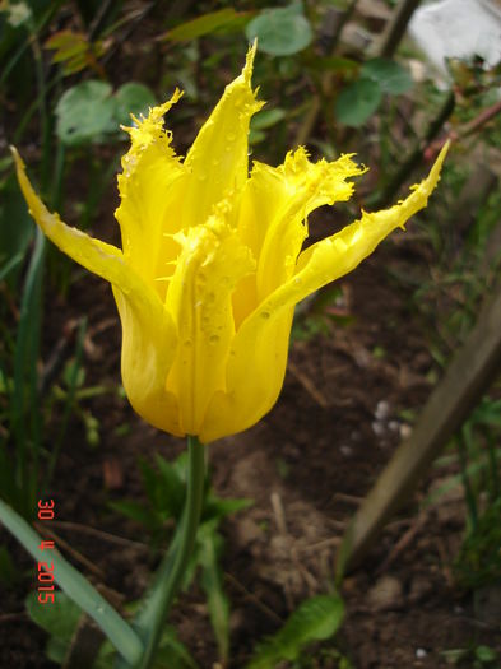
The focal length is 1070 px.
What depth does the camera see the green leaf @ column 214, row 588 at in meters? Round it. Return JSON. -> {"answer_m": 0.34}
What is the Euclidean distance between the tulip petal @ column 278, row 314 and the green leaf @ column 214, row 588 in meters? Round it. Return JSON. -> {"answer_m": 0.15}
What's the z-distance of the tulip petal @ column 278, row 314 from the camera in meters? Round it. Return JSON. -> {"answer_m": 0.21}
In this picture, how far from the camera is the yellow tulip in meters? Round it. Return JSON. -> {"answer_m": 0.21}
What depth does the camera see pixel column 139, row 182 at in meters? Round it. Return JSON. -> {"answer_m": 0.22}
